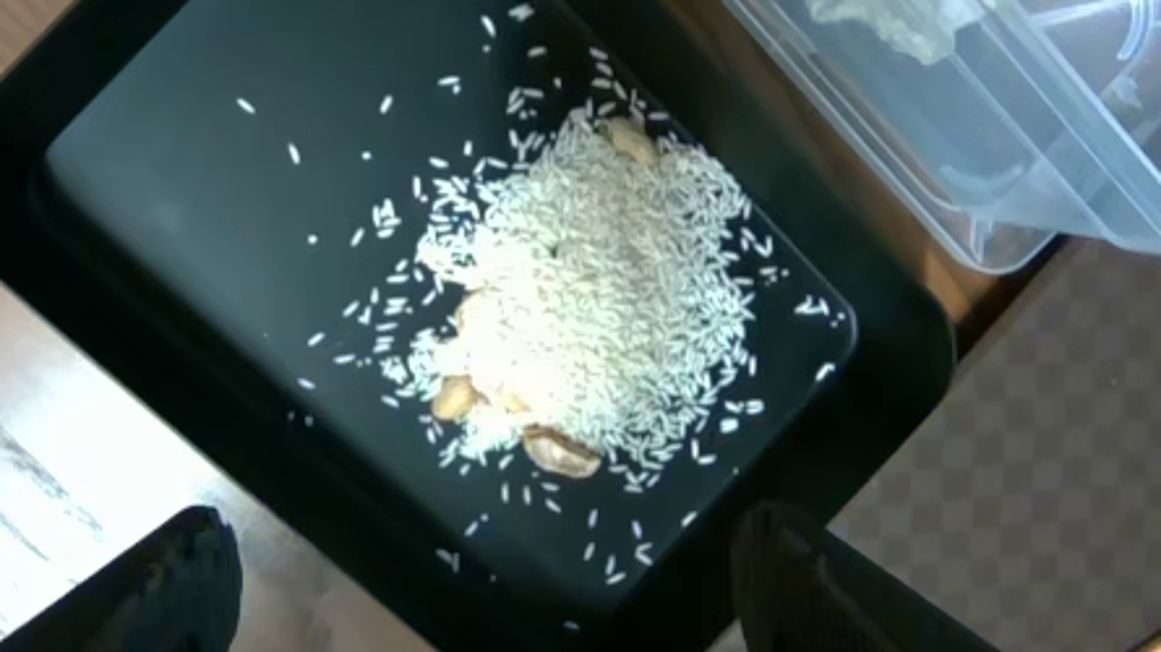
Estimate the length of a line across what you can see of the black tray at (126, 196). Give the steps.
Actual span ≈ 20.2 cm
Opposite edges: (239, 480), (679, 31)
Apparent span = √((679 − 239)² + (480 − 31)²) = 629 px
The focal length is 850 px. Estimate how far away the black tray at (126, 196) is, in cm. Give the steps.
Distance from the camera = focal length × actual span / apparent span = 850 × 20.2 / 629 = 27.3 cm
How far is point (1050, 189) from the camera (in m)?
0.246
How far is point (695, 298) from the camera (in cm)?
29.8
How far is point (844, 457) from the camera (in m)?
0.291
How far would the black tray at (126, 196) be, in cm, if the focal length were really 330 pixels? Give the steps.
Distance from the camera = focal length × actual span / apparent span = 330 × 20.2 / 629 = 10.6 cm
